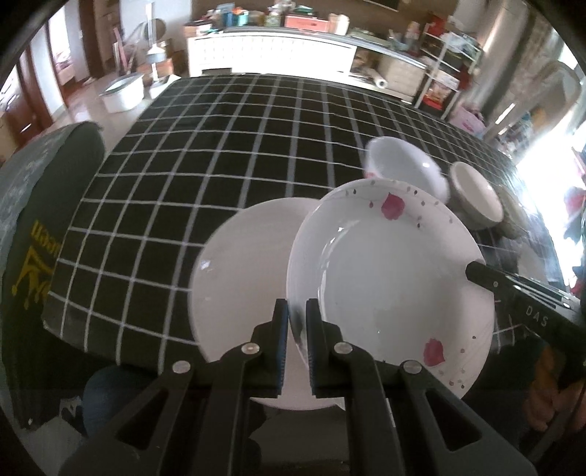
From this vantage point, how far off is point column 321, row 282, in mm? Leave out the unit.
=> 160
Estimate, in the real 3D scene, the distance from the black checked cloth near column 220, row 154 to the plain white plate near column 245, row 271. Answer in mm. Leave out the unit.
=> 180
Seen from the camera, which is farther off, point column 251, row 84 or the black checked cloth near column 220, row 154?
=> point column 251, row 84
